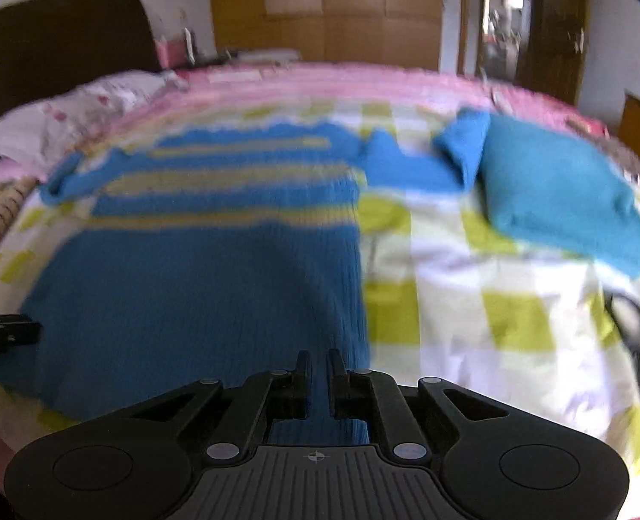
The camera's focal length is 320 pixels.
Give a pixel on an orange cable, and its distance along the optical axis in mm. Can't see any orange cable
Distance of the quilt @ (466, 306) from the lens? 213 mm
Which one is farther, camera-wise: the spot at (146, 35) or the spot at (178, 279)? The spot at (146, 35)
